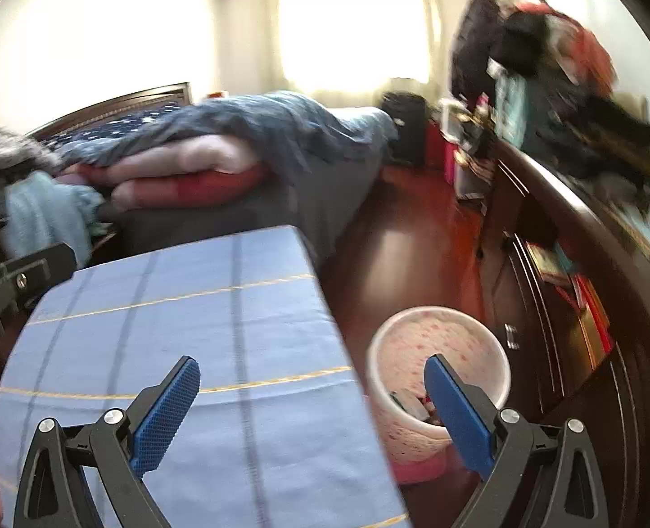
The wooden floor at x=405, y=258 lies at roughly 131.8 centimeters from the camera.
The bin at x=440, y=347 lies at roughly 46.5 centimeters from the camera.
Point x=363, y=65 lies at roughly 234.7 centimeters from the camera.
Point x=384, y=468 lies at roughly 17.5 centimeters from the camera.
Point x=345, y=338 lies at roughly 92.9 centimeters from the camera.
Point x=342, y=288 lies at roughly 113.9 centimeters from the camera.
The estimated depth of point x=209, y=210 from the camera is 59.3 centimeters.
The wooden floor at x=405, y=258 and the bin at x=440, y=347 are 89.1 centimeters apart.
